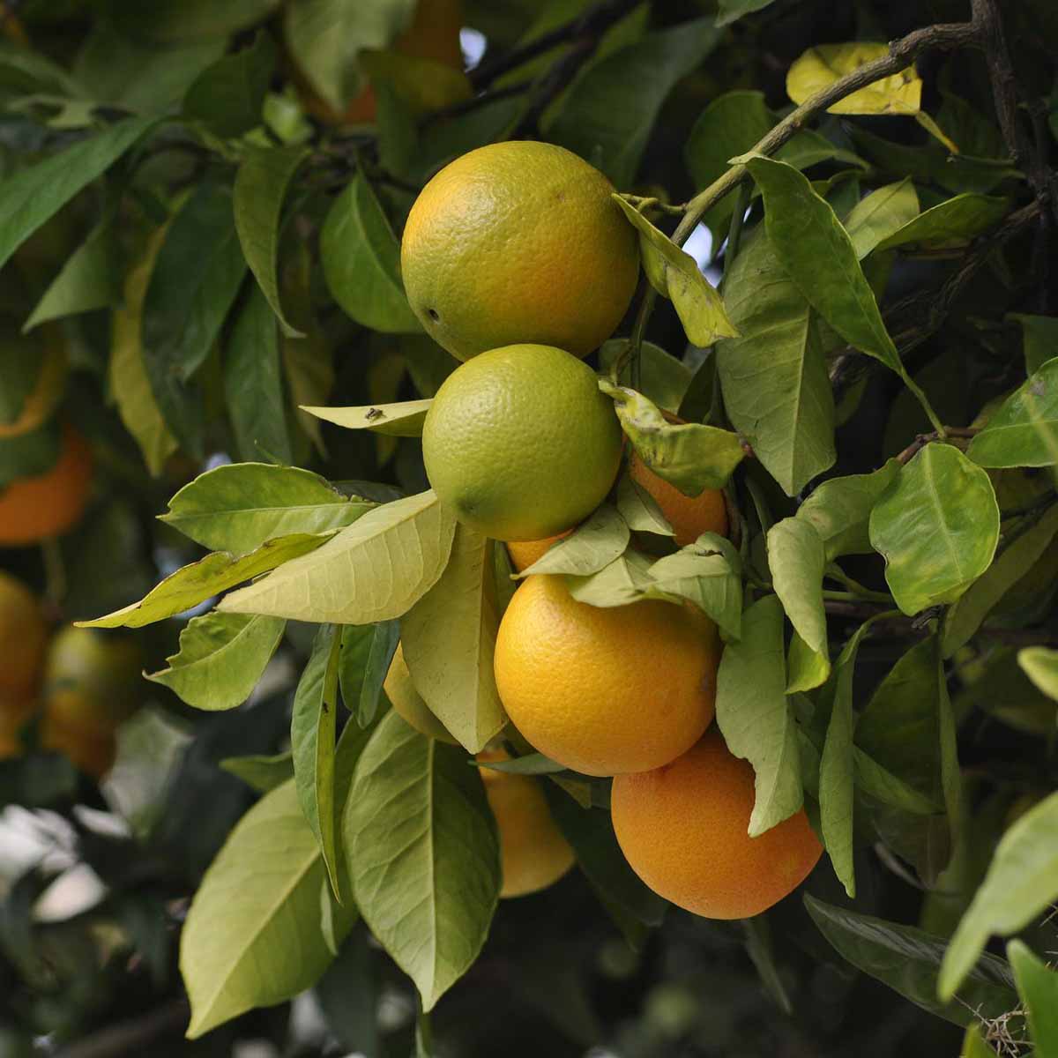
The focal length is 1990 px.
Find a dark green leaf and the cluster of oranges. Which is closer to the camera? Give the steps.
Dark green leaf: pixel (189, 305), depth ≈ 80.3 cm
Cluster of oranges: pixel (529, 490), depth ≈ 55.8 cm
Compare the depths: 55.8 < 80.3
Answer: cluster of oranges
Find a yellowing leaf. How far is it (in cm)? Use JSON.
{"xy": [360, 568], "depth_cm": 57.2}
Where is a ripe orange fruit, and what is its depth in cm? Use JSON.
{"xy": [517, 250], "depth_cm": 58.8}
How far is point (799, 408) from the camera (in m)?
0.59
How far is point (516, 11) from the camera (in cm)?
103.2
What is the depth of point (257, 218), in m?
0.75
